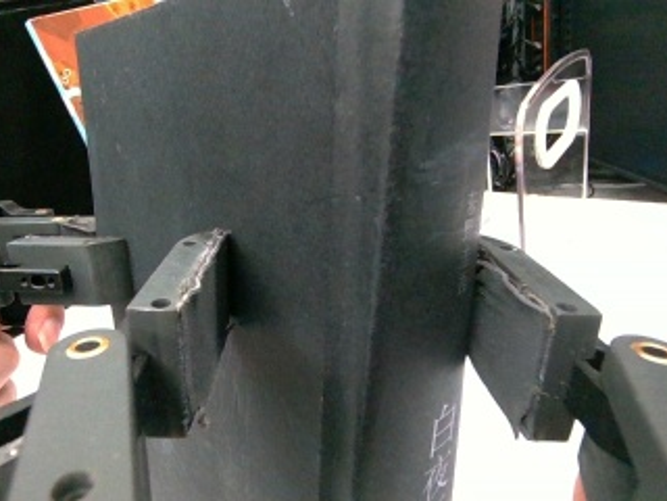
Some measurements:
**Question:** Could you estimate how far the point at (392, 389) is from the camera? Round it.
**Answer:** 0.08 m.

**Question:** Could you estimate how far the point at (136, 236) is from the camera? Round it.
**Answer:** 0.15 m.

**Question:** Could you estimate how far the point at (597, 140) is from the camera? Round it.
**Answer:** 1.69 m.

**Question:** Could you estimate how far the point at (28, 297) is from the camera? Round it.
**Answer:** 0.15 m.

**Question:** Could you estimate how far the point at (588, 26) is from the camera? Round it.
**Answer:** 1.60 m.

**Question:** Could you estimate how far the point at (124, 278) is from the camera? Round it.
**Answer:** 0.16 m.

